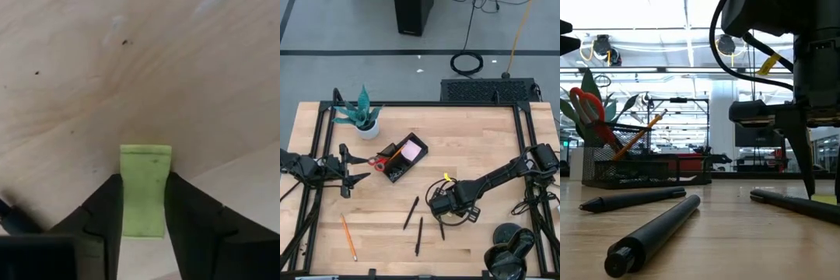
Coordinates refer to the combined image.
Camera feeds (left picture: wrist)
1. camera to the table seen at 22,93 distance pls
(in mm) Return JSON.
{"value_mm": 92}
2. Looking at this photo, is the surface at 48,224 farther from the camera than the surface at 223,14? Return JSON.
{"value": true}
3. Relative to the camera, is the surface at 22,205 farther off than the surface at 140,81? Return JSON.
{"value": true}
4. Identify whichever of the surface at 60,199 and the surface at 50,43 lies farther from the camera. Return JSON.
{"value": "surface at 60,199"}
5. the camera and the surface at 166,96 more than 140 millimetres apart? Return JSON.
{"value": false}
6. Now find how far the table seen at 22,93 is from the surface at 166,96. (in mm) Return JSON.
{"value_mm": 54}
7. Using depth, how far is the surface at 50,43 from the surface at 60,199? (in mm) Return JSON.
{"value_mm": 67}
